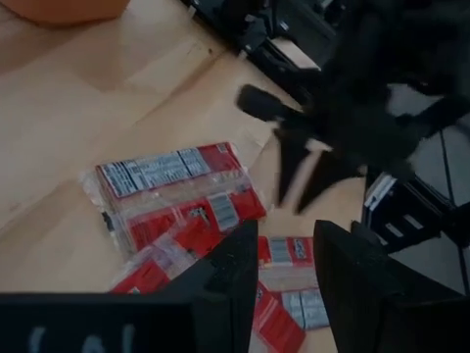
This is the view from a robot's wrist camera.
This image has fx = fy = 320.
Gripper needs to go left or right to reach the barcode at (226, 217)?
=> left
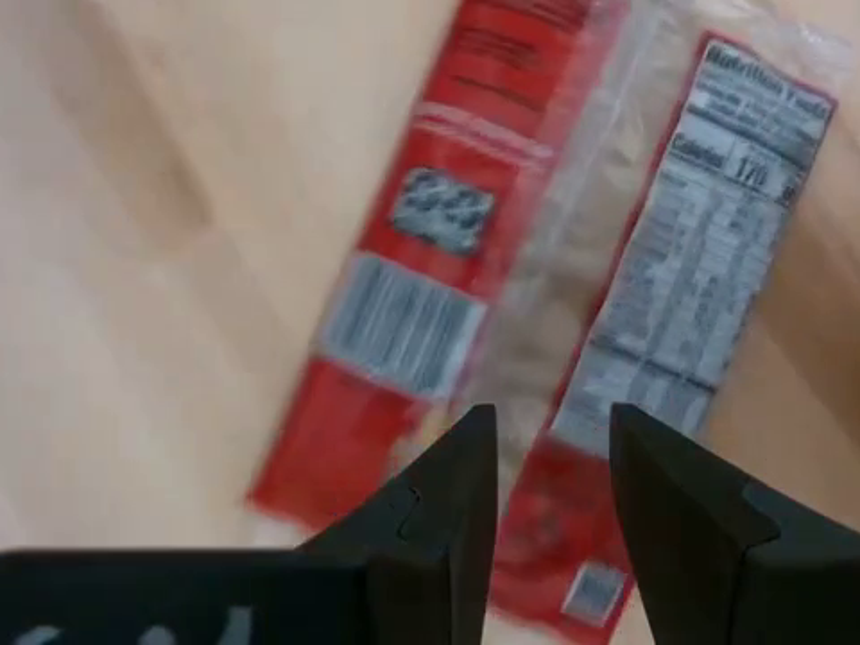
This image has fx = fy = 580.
Gripper needs to go left or right to reach the barcode at (398, 334)?
=> left
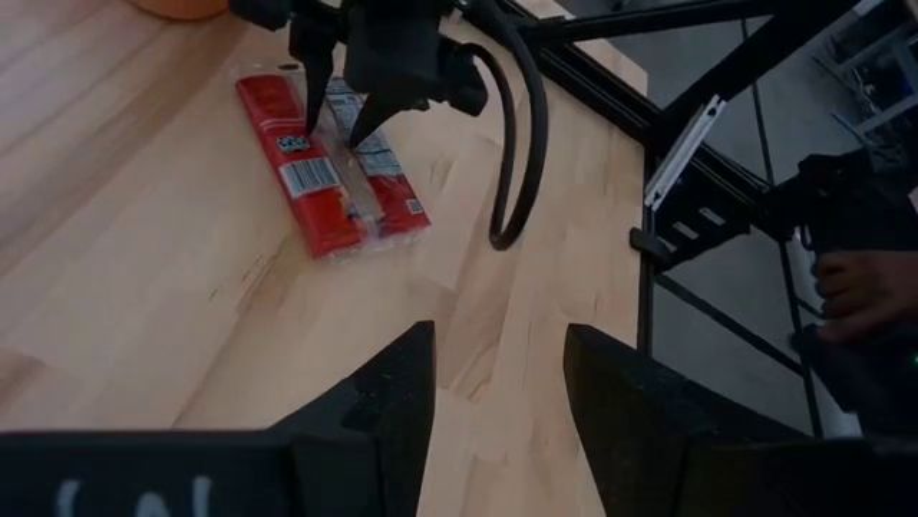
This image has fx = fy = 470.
Gripper needs to go left or right to reach the barcode at (307, 174)?
=> left
